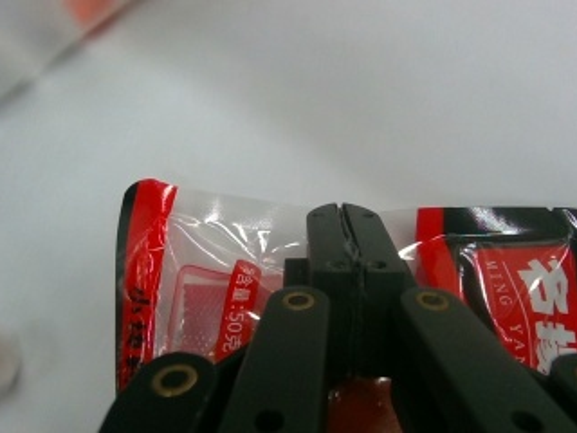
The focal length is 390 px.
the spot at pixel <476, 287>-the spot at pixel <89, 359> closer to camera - The spot at pixel <476, 287>.
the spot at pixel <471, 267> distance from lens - 3.6in.
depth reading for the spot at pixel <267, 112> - 5.7in.
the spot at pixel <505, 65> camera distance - 5.8in.
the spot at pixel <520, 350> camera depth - 3.3in.
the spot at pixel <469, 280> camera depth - 3.5in.
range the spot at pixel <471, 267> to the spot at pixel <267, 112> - 3.5in.
